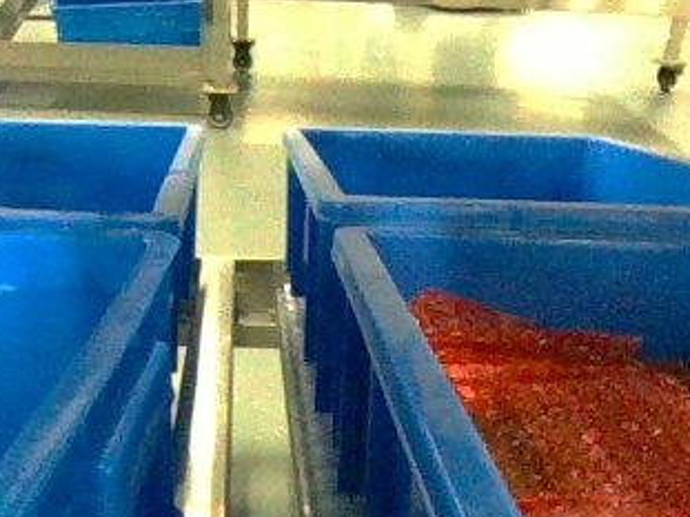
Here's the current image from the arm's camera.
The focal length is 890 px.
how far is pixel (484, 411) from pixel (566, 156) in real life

63.3 centimeters

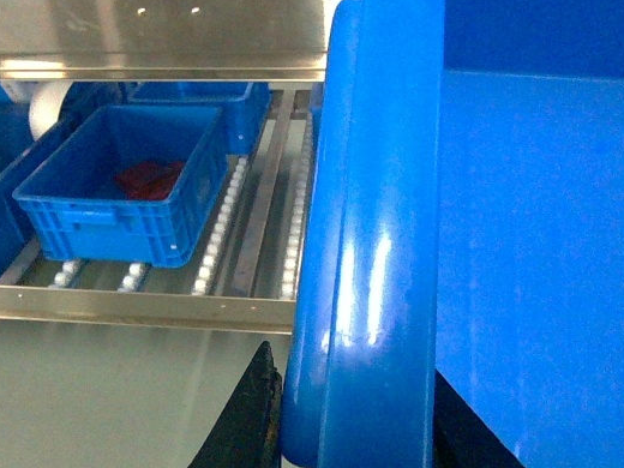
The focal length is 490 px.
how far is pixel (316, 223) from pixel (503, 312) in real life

18.0 centimeters

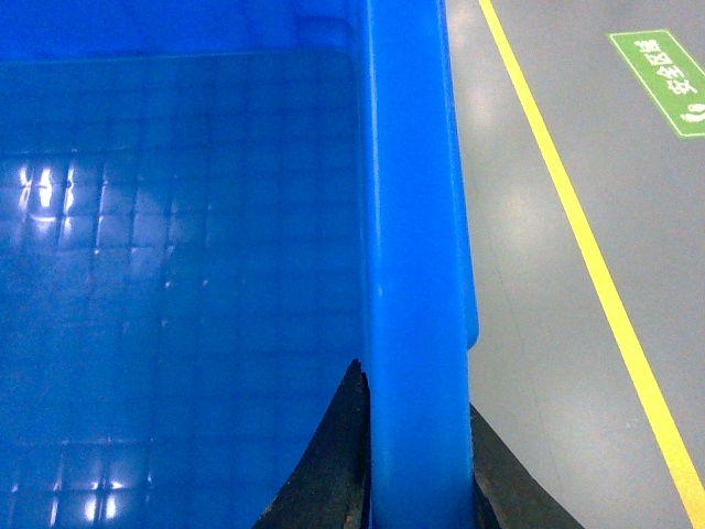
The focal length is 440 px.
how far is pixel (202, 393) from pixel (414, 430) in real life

18.6 centimeters

